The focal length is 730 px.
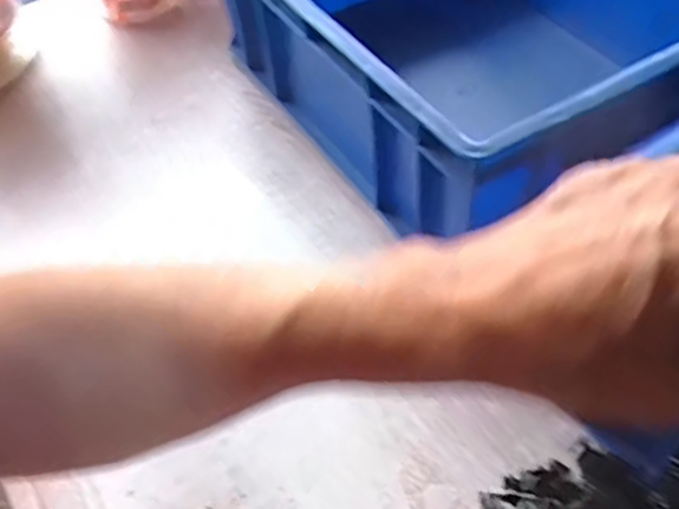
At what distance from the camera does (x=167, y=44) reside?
67.2 cm

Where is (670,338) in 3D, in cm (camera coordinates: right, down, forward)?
(10.2, 2.6, 23.0)

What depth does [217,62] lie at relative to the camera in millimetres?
642

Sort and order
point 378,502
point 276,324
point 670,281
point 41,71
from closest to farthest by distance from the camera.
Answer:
1. point 670,281
2. point 276,324
3. point 378,502
4. point 41,71

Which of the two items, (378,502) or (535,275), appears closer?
(535,275)

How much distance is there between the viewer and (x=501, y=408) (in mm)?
419

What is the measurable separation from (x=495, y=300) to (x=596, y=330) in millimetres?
32

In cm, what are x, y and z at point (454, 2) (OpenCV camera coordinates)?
(10.4, -23.0, 68.2)

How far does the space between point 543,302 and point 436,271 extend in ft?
0.13

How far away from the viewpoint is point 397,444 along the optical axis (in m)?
0.40

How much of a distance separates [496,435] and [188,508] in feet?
0.56

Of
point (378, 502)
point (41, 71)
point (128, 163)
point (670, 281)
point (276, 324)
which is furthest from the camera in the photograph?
point (41, 71)

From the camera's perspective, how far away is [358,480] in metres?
0.39

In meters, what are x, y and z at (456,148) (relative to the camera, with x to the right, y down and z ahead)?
(0.056, -0.051, 0.359)

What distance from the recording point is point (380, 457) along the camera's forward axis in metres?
0.40

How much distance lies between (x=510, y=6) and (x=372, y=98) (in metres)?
0.30

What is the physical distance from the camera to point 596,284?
23.1 cm

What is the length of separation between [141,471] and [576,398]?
25.5 cm

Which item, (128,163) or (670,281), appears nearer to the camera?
(670,281)

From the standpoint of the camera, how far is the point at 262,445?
40.4cm

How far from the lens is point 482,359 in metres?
0.24
